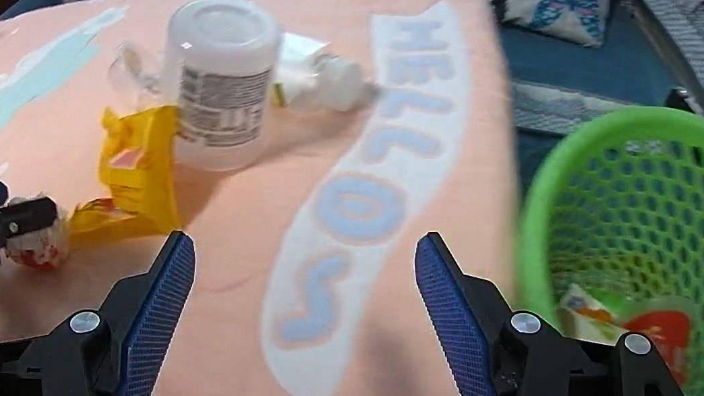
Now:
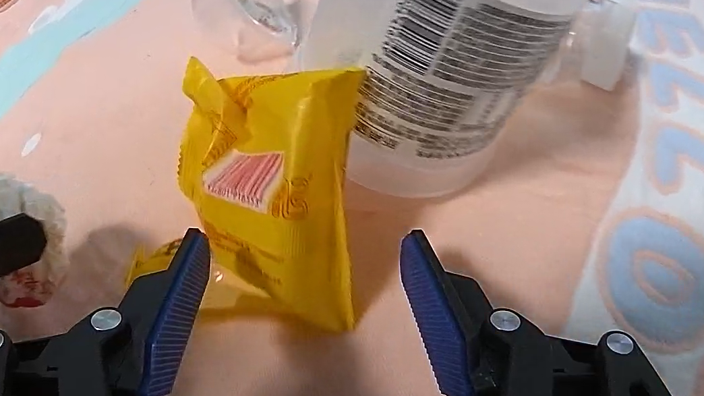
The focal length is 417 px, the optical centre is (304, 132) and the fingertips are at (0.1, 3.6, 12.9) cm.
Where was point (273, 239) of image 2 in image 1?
[137, 181]
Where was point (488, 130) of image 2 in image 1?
[238, 131]
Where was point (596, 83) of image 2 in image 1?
[335, 108]
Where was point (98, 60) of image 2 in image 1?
[45, 115]
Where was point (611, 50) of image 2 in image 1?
[336, 88]
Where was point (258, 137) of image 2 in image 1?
[135, 142]
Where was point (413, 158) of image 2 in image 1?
[206, 148]
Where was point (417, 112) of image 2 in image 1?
[199, 122]
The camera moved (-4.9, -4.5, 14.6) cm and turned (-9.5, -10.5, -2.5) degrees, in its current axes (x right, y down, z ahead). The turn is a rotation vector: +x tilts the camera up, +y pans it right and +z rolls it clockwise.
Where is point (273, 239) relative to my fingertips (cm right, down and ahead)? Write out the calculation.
In image 1: (137, 181)
Lens distortion: small
Corrected for the turn = (137, 181) rotated by (9.5, 10.5, 2.5) degrees = (221, 105)
Disparity in y = 105 - 239 = -134 px
Pixels from centre = 105 - 132 = -27 px
Depth = (focal length * move down - pixels from centre * move ahead) / disparity = (417 * (-4.5) - (-27) * 14.6) / (-134) = (-1876.5 - (-394.2)) / (-134) = -1482.3 / (-134) = 11.1 cm
Right of the camera = (x - centre x) * depth / focal length = (273 - 304) * 11.1 / 417 = -0.8 cm
Down from the camera = (y - centre y) * depth / focal length = (239 - 132) * 11.1 / 417 = 2.8 cm
From the fingertips = (right, down, depth) - fingertips = (-0.8, 2.8, 11.1) - (0.1, 3.6, 12.9) = (-0.9, -0.8, -1.8) cm
Between the fingers? maybe
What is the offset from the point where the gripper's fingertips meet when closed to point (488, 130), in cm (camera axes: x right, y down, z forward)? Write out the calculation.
In image 1: (238, 131)
Lens distortion: too large to triangulate
Depth by eye: about 11.9 cm
Right of the camera: about 5.6 cm
Down from the camera: about -0.1 cm
From the fingertips = (right, down, depth) - fingertips = (5.6, -0.1, 11.9) - (0.1, 3.6, 12.9) = (5.5, -3.7, -1.0) cm
Between the fingers? no
